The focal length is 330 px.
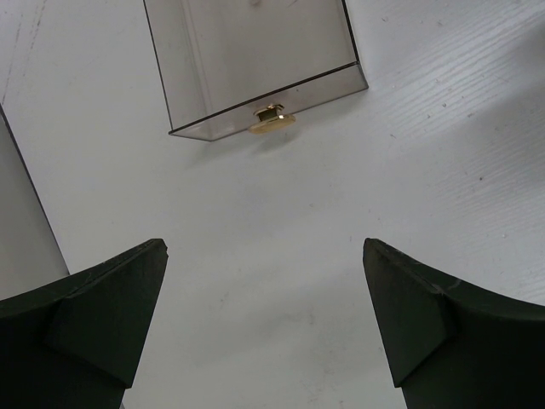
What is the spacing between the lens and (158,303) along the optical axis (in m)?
0.375

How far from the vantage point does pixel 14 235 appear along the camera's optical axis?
46.6 cm

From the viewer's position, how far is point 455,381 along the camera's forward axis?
7.5 centimetres

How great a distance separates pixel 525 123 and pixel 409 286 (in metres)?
0.216

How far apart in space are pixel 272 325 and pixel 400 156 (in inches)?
7.71

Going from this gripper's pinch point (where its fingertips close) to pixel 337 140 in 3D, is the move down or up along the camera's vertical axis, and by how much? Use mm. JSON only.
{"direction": "up", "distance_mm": 76}

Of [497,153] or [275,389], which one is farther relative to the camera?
[275,389]

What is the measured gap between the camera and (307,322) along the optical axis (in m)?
0.312

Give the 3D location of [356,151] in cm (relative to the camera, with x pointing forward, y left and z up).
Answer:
(28.4, -6.9, 4.9)

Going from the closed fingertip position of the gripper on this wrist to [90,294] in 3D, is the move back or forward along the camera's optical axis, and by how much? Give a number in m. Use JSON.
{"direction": "back", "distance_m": 0.058}

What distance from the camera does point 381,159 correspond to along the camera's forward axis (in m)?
0.277

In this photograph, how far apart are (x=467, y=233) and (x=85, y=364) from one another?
264 mm

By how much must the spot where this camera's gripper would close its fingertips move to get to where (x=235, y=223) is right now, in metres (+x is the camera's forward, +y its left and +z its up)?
(0.182, 0.033, 0.002)

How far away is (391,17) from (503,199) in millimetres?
168

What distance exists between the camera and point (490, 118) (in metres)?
0.246

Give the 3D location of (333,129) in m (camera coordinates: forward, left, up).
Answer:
(0.290, -0.051, 0.069)

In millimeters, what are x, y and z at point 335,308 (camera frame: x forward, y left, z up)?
(301, -54, -90)

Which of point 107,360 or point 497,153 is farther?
point 497,153

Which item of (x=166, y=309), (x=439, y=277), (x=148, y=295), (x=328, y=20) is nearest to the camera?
(x=439, y=277)

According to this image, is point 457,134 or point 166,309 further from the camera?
point 166,309

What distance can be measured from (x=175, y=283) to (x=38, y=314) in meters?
0.303

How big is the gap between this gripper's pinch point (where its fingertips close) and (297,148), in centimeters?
17.1

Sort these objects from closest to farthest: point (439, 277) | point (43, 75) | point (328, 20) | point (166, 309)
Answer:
point (439, 277) < point (328, 20) < point (166, 309) < point (43, 75)

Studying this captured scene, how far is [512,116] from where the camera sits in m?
0.241

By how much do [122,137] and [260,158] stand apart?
17.4 centimetres

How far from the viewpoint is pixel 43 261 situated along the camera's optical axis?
1.593ft

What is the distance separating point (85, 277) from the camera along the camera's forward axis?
98 millimetres
